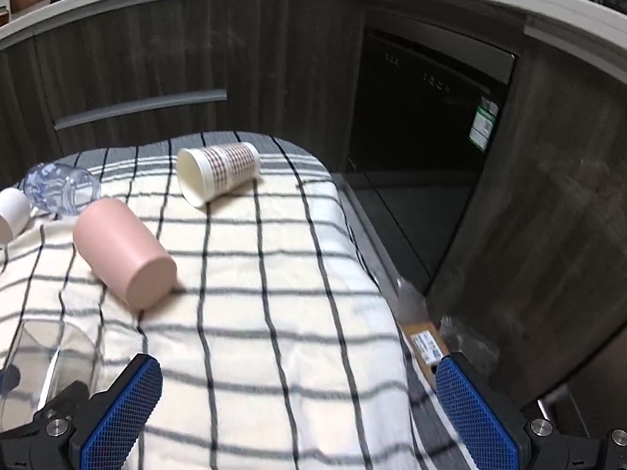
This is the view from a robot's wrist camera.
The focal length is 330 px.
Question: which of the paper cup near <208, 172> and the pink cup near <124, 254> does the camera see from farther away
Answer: the paper cup

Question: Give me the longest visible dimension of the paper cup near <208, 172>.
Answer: approximately 10.8 centimetres

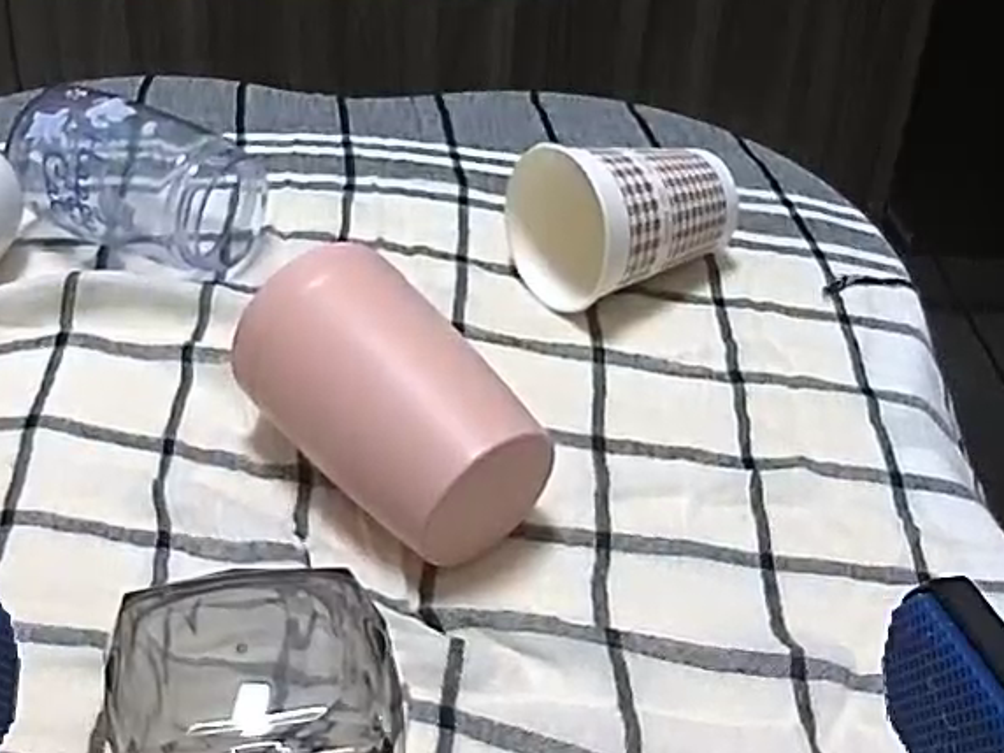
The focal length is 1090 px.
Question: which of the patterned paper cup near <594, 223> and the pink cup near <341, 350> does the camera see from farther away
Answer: the patterned paper cup

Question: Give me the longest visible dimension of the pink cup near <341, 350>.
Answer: approximately 12.0 centimetres

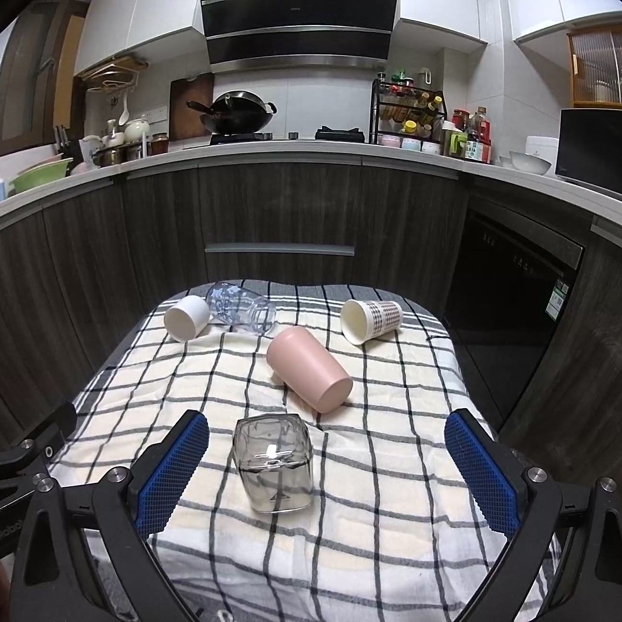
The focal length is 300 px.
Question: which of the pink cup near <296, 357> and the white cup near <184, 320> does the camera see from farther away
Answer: the white cup

